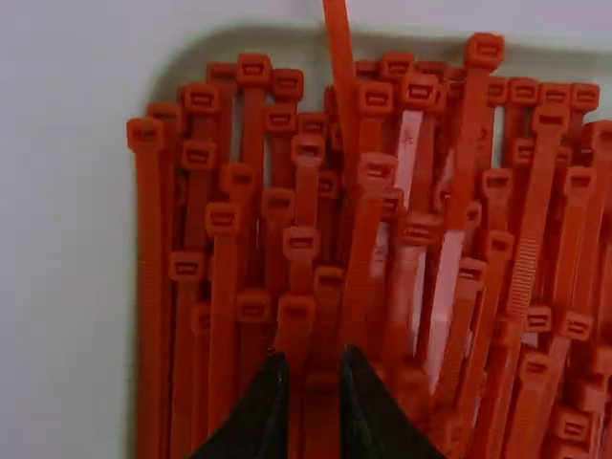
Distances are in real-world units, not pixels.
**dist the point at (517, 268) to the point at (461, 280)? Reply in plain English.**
Looks like 0.7 in.

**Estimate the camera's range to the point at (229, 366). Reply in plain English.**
Looks like 3.9 in.

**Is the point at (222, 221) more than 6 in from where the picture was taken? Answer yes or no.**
No.

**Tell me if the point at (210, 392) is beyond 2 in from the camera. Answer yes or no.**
Yes.

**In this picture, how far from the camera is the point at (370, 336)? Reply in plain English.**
Around 3.9 in.

